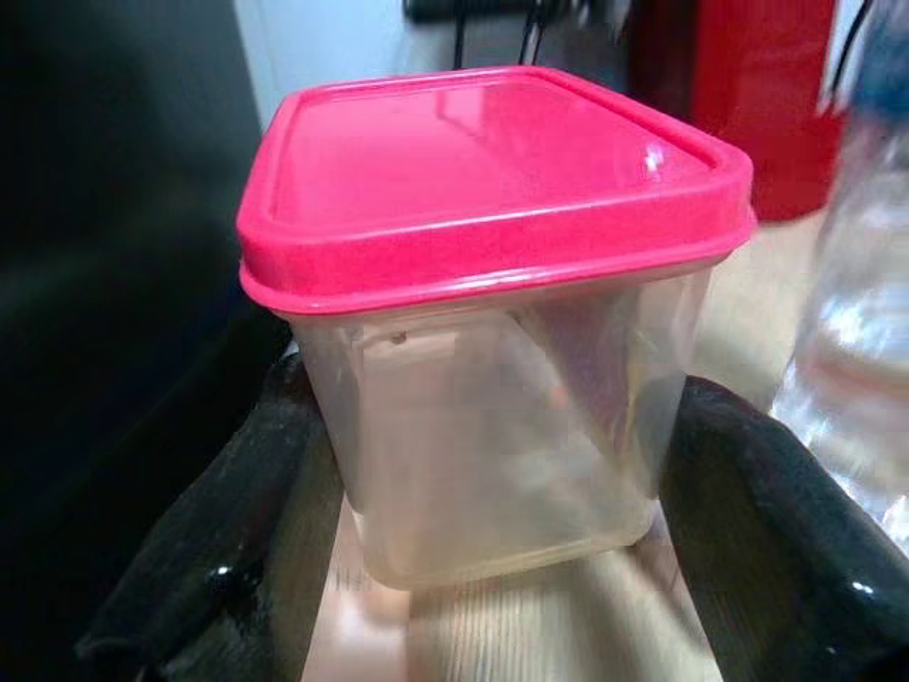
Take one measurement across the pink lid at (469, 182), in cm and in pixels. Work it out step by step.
Actual span ≈ 6.2 cm
Edges: (239, 212), (738, 149)
Span in the image = √((738 − 239)² + (212 − 149)²) = 503 px
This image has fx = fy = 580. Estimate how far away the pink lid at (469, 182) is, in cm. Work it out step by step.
Distance from the camera = focal length × actual span ÷ span in the image = 580 × 6.2 ÷ 503 = 7.1 cm
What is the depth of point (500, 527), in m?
0.10
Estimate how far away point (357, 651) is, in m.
0.13
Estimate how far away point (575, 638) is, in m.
0.12
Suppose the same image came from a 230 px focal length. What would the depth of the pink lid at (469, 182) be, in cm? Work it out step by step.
Distance from the camera = focal length × actual span ÷ span in the image = 230 × 6.2 ÷ 503 = 2.8 cm
